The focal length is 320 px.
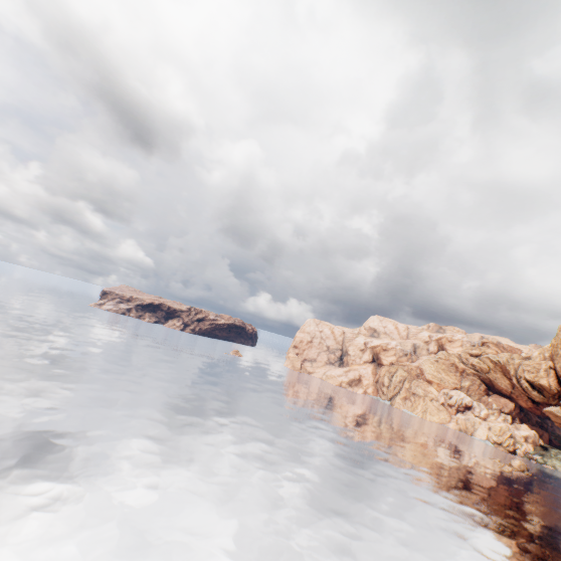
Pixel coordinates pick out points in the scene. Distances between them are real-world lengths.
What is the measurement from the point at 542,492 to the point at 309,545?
74.1 metres

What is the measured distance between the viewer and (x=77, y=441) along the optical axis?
134ft

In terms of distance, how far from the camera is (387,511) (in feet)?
146

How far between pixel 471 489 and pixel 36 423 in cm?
7700

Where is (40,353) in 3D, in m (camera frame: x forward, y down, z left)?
(72.83, 17.28, 54.49)

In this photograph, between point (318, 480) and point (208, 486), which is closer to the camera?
point (208, 486)

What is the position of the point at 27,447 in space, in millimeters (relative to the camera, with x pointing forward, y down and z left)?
(36648, 19798, 29371)

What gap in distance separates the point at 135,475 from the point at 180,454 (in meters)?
8.36

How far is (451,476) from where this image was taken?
6653 centimetres

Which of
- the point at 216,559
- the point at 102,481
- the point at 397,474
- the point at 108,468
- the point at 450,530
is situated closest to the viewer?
the point at 216,559

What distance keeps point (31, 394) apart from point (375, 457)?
63810 mm

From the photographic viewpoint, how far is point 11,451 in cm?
3511

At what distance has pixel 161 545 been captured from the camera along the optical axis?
1088 inches

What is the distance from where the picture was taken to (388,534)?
38.8 m

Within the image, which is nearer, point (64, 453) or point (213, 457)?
point (64, 453)

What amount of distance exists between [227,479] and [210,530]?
10405mm

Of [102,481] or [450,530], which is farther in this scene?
[450,530]

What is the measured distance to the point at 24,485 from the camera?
3057cm

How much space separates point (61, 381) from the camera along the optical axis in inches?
2342

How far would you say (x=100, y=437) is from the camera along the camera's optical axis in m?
43.2

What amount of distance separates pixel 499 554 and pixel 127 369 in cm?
7861

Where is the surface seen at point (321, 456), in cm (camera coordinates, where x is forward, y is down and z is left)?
(5752, 3305, -751)

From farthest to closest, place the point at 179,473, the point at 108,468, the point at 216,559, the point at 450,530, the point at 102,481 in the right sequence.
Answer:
the point at 450,530 → the point at 179,473 → the point at 108,468 → the point at 102,481 → the point at 216,559
